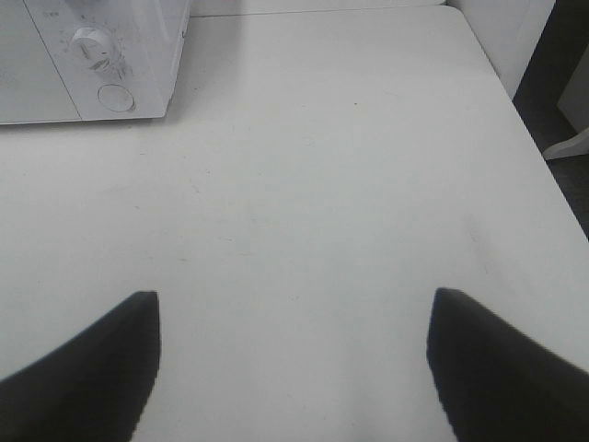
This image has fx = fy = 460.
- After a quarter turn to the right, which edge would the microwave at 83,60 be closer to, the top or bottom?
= top
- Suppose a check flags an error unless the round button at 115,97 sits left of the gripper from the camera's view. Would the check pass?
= yes
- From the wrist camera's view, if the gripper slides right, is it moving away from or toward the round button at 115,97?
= away from
